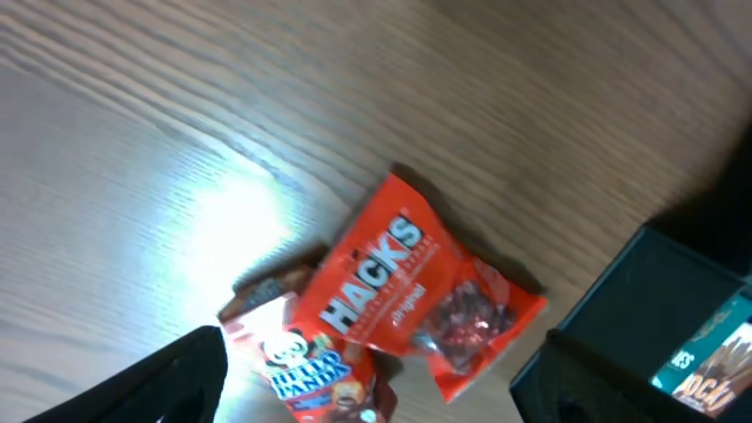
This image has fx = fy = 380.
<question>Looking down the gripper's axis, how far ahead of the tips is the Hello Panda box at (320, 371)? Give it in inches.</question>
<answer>4.8 in</answer>
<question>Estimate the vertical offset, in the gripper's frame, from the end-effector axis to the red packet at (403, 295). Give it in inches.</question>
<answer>Down by 3.6 in</answer>
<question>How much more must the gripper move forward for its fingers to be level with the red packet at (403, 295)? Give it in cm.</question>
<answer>13.5 cm</answer>
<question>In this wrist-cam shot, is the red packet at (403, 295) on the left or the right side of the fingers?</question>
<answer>Right</answer>
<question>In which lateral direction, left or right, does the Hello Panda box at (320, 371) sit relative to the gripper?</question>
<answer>Left</answer>
